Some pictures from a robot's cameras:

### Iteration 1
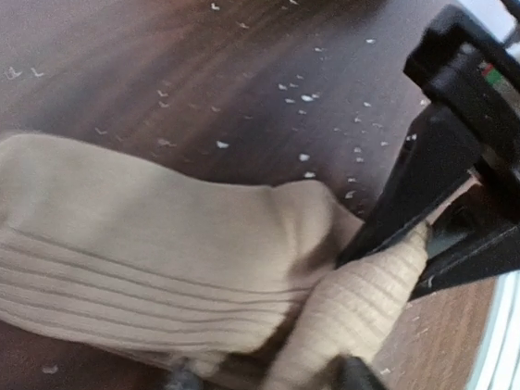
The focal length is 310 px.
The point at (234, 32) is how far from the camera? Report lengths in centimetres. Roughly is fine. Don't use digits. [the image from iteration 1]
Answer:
Eighteen centimetres
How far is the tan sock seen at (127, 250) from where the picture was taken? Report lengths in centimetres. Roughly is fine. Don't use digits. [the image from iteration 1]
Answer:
Eleven centimetres

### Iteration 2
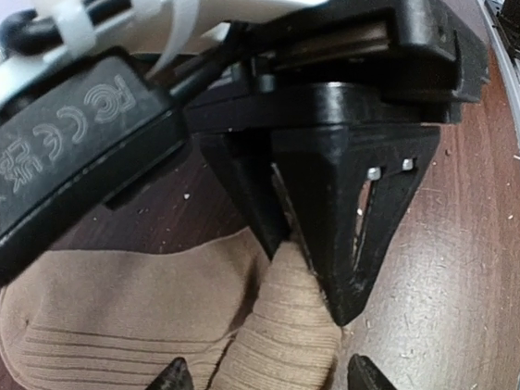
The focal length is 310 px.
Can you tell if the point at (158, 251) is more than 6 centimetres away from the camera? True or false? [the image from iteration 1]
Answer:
True

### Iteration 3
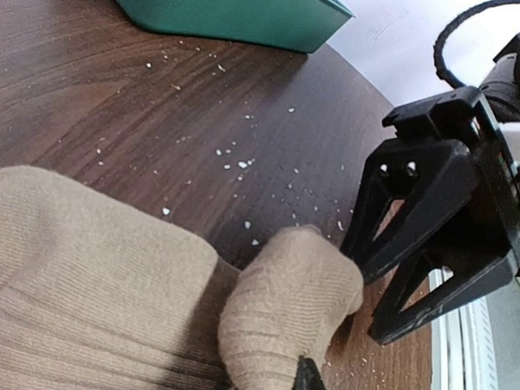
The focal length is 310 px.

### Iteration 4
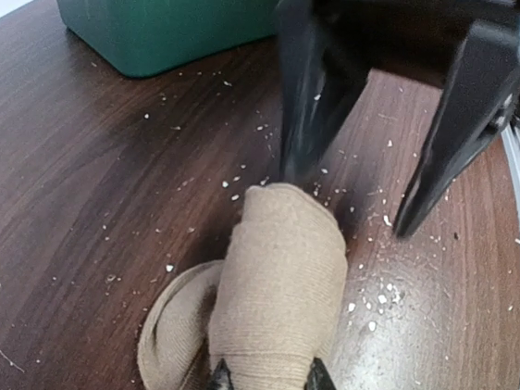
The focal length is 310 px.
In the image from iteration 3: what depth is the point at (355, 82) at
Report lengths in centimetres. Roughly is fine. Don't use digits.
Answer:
Forty-six centimetres
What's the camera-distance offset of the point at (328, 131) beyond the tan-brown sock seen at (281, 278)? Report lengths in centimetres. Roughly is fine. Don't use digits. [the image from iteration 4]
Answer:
Six centimetres
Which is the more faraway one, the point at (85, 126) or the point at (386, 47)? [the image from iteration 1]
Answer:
The point at (386, 47)
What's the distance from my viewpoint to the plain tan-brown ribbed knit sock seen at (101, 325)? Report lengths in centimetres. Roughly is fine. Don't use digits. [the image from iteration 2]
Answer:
Thirteen centimetres
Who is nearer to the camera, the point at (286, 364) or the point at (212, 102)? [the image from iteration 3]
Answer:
The point at (286, 364)
